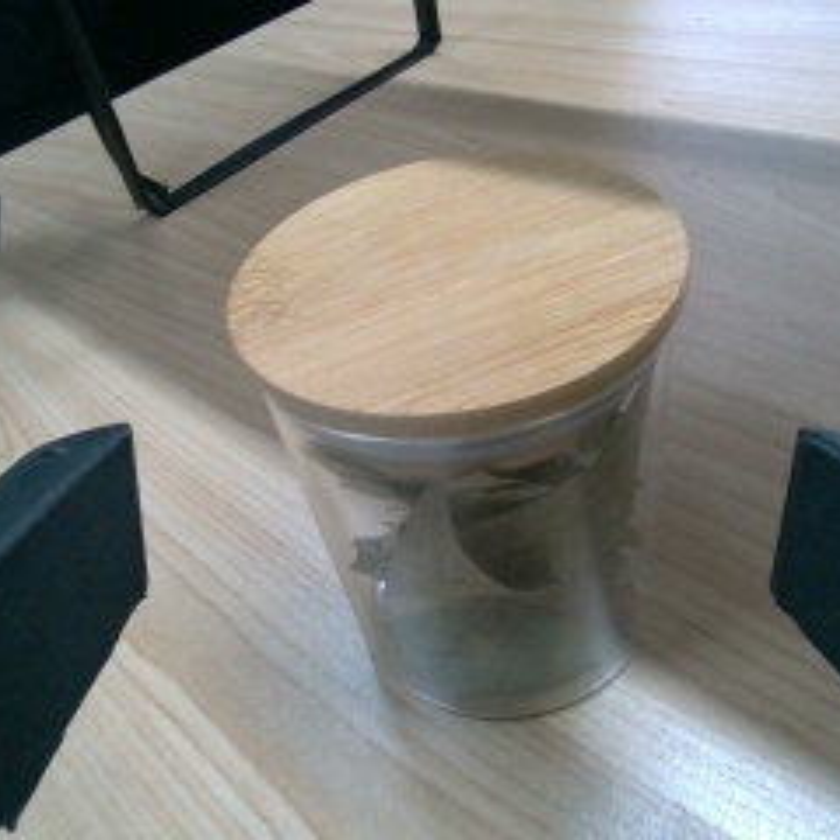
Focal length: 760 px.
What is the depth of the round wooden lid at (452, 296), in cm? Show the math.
Real size ≈ 6.4 cm
Endpoints: (228, 313), (685, 280)
Size in the image = sqrt((685 - 228)^2 + (313 - 280)^2) = 458 px
Distance = focal length * real size / size in the image = 760 * 6.4 / 458 = 10.6 cm
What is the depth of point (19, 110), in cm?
111.3
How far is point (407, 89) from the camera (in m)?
0.387
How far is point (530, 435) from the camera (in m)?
0.094
